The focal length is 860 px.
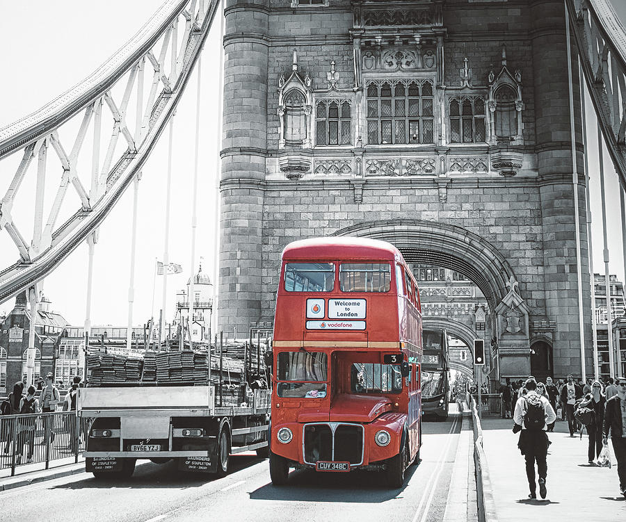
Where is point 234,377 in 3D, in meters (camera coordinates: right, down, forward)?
(-1.37, 2.02, 14.82)

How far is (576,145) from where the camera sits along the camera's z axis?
93.5 feet

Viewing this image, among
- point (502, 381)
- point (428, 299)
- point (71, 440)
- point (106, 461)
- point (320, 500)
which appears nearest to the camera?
point (320, 500)

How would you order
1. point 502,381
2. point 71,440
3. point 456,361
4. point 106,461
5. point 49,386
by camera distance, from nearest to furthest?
1. point 106,461
2. point 71,440
3. point 49,386
4. point 502,381
5. point 456,361

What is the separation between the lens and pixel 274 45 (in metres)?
30.0

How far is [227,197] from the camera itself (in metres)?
29.1

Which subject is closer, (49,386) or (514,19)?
(49,386)

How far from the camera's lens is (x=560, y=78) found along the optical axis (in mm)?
28562

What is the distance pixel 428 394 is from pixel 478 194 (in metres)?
7.44

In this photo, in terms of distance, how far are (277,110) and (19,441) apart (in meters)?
18.1

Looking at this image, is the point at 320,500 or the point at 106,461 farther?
the point at 106,461

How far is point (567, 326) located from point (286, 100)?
1208 centimetres

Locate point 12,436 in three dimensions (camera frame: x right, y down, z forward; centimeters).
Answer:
(-469, 274, 1338)

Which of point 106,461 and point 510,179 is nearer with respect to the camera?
point 106,461

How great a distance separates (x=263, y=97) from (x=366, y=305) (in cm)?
1851

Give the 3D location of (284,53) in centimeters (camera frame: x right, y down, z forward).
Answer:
(-101, -727, 3000)

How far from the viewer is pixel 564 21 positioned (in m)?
29.0

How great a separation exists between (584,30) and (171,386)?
22.1 m

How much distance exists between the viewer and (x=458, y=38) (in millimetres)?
29500

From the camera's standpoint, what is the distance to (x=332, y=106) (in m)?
29.5

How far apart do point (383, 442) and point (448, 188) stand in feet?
60.1

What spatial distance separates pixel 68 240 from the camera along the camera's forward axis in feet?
65.7

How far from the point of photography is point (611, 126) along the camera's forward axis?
27141 mm
